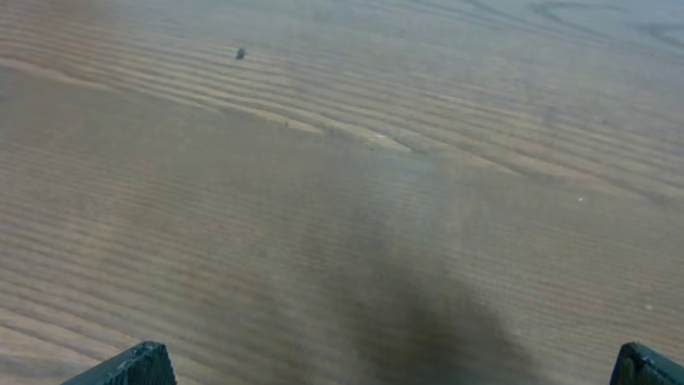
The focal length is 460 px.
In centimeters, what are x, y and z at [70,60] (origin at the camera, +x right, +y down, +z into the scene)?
(-20.7, -10.1, 37.4)

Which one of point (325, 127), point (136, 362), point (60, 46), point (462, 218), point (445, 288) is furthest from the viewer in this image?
point (60, 46)

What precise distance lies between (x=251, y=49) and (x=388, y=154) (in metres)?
0.161

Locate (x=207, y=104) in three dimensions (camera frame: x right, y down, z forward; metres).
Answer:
(-0.095, -0.062, 0.342)

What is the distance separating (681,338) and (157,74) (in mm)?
385

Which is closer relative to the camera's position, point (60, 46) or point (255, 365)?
point (255, 365)

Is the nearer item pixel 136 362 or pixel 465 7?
pixel 136 362

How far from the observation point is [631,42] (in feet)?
1.390

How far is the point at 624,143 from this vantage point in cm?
32.5

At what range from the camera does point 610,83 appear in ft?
1.232

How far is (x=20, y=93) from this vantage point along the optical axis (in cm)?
34.6

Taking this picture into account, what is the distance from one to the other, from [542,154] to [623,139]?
0.072 meters

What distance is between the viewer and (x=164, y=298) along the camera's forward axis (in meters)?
0.239

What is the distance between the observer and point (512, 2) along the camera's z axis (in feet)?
1.533

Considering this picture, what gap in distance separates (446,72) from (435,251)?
0.182 meters

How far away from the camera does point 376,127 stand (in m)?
0.330

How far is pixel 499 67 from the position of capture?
0.385m

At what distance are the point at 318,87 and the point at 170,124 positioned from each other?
0.109 metres

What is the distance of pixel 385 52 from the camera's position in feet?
1.297

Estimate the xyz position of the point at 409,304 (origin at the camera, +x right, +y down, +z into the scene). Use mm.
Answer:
(35, 58, 237)

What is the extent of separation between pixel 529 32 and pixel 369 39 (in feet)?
0.507

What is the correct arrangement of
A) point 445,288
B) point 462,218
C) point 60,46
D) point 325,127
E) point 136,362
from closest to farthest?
point 136,362
point 445,288
point 462,218
point 325,127
point 60,46

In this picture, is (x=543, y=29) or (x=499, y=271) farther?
(x=543, y=29)
